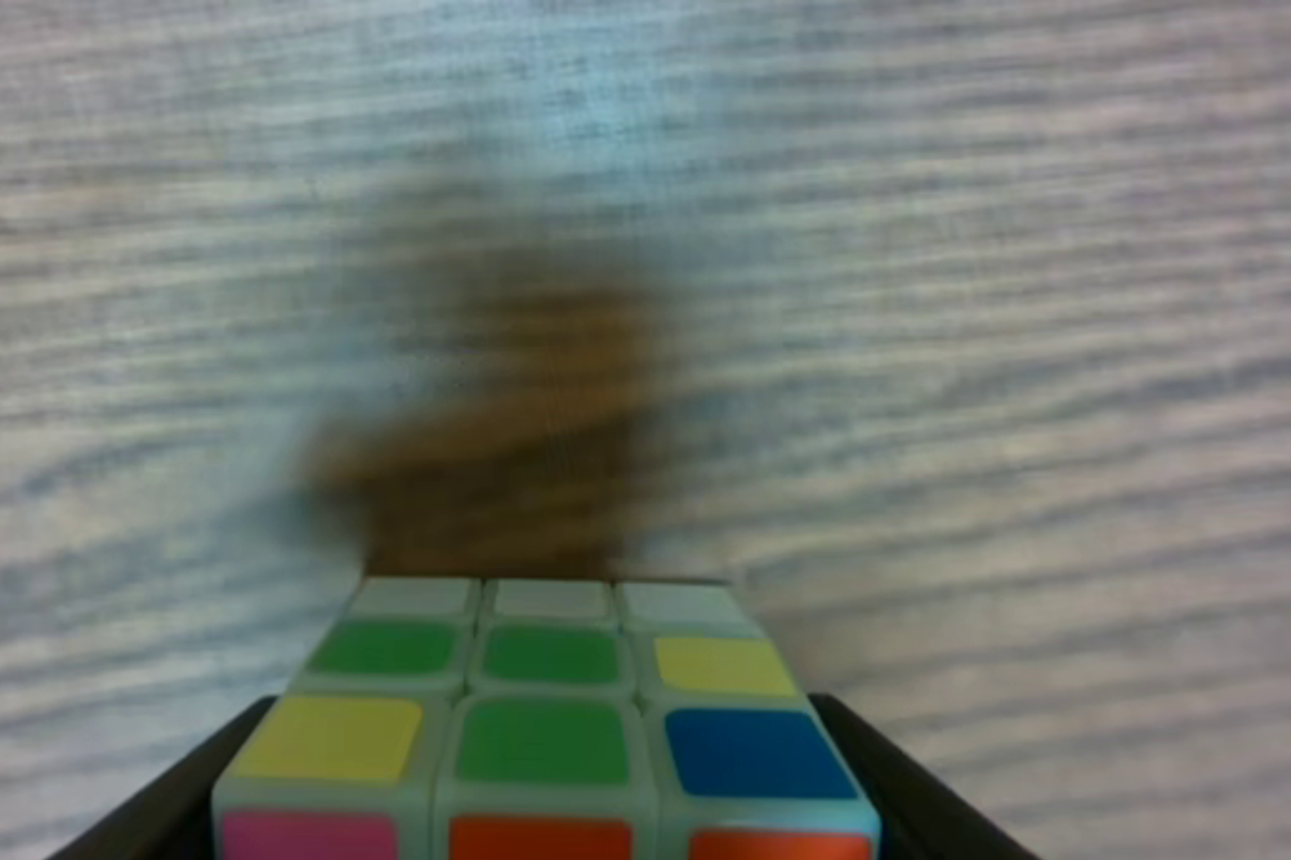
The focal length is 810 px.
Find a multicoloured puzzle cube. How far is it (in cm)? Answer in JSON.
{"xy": [534, 736], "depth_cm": 7.4}
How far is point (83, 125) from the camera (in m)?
0.11
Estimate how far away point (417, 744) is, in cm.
7.2
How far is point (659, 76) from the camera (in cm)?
10.8
